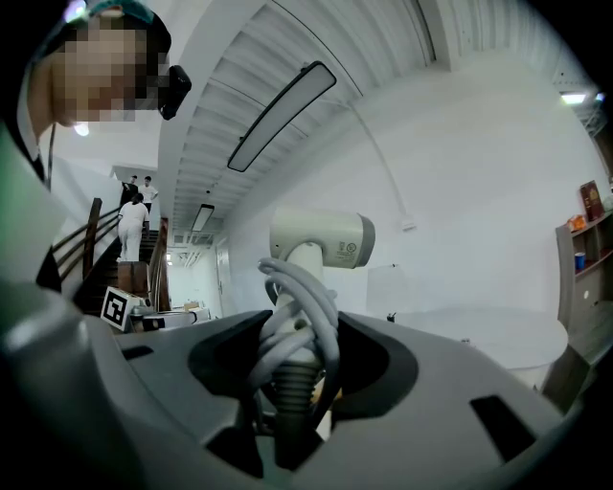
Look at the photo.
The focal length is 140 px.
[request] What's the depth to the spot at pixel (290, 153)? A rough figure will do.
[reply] 174 cm
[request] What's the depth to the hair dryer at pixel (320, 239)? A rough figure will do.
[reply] 15 cm
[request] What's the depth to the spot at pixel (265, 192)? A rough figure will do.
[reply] 209 cm
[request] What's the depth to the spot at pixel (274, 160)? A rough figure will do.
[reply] 190 cm
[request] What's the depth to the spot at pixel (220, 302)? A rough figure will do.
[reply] 361 cm
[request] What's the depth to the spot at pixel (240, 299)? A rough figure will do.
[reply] 257 cm
